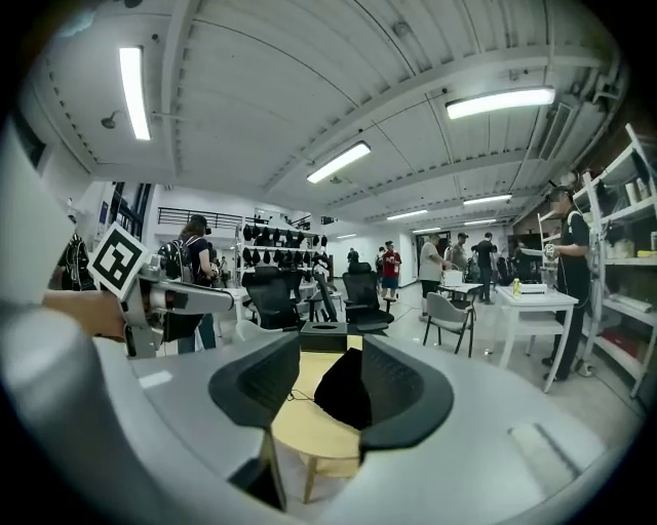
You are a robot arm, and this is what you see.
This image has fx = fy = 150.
[request] Tell which is farther away: the surface at (355, 171) or the surface at (456, 195). Return JSON.
[reply] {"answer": "surface at (456, 195)"}
[request] Tell which is farther away: the surface at (291, 238) or the surface at (366, 317). Return JSON.
[reply] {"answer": "surface at (291, 238)"}
[request] Tell which is farther away: the surface at (295, 149) or the surface at (400, 177). Return JSON.
[reply] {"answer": "surface at (400, 177)"}
[request] What depth does the camera see the surface at (275, 228) at, in m? Return JSON.
[reply] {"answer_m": 2.89}
[request] Kindly provide the distance between the surface at (295, 149) and the surface at (366, 317). (in m) Return JSON.
[reply] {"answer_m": 2.64}
[request] What is the true 3D distance from the surface at (456, 195) to the surface at (400, 177), in m? Return JSON.
[reply] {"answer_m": 1.91}
